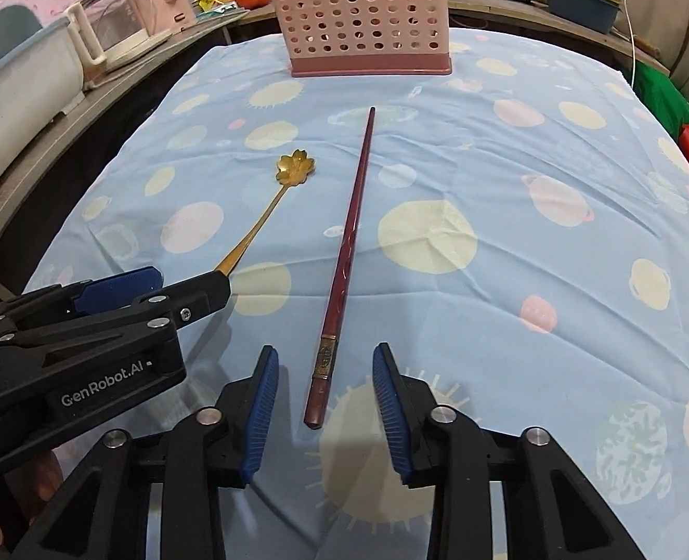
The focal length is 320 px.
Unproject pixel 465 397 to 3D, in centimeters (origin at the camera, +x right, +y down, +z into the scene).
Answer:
(5.0, 4.8, 11.9)

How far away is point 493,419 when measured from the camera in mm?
112

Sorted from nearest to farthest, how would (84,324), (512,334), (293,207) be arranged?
(84,324) → (512,334) → (293,207)

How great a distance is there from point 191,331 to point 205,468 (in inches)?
4.34

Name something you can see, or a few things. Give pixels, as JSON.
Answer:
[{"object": "kettle", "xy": [117, 36]}]

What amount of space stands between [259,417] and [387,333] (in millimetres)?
72

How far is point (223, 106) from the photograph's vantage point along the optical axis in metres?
0.305

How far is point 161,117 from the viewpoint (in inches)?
13.30

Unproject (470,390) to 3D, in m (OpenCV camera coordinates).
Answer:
(0.052, 0.045, 0.120)

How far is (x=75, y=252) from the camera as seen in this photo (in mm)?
215

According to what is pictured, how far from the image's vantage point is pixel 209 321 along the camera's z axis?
6.17 inches

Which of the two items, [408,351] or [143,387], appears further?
[408,351]

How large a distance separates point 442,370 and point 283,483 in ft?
0.263

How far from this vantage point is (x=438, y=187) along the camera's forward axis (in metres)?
0.183

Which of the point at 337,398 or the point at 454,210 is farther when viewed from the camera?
the point at 454,210

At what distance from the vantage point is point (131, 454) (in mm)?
59

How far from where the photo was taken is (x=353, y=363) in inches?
5.31

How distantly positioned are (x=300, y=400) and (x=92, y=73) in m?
0.756
